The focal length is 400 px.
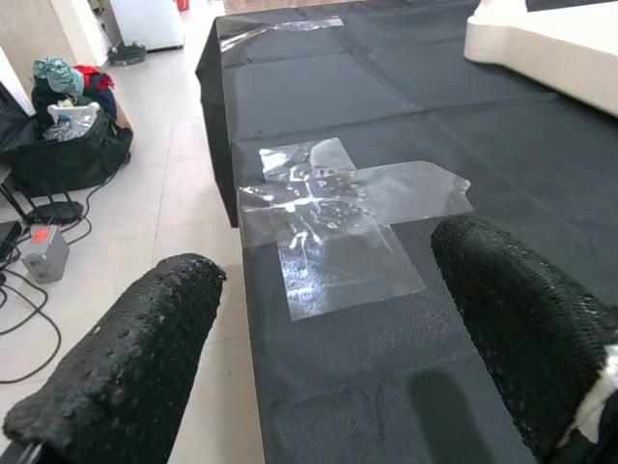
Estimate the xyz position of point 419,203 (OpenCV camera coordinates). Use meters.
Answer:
(0.058, -0.015, 0.213)

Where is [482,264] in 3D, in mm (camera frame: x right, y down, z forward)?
(35, 7, 80)

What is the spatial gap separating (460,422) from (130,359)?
102mm

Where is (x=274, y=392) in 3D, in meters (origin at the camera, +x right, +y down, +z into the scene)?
(-0.012, 0.055, 0.135)

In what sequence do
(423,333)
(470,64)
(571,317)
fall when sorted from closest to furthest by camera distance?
(571,317)
(423,333)
(470,64)

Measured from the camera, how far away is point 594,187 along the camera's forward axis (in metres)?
0.211

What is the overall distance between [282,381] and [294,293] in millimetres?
41

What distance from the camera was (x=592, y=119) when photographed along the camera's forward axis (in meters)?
0.273

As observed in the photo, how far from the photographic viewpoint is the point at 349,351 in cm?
14.5

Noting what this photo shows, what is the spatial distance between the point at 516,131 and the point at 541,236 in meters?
0.115

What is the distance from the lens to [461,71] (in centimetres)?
37.2

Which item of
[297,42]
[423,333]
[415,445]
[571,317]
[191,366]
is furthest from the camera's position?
[297,42]

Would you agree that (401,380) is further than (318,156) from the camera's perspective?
No

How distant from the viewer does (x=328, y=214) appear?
21.2 centimetres

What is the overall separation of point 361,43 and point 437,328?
41.6 centimetres

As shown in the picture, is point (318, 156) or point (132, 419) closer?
point (132, 419)

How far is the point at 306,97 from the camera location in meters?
0.353

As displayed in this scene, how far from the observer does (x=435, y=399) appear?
0.128 meters

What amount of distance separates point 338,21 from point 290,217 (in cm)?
47.1

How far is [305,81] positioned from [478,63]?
17.0 cm

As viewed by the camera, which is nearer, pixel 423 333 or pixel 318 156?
pixel 423 333

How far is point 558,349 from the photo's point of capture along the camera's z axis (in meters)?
0.060

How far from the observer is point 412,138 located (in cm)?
27.3
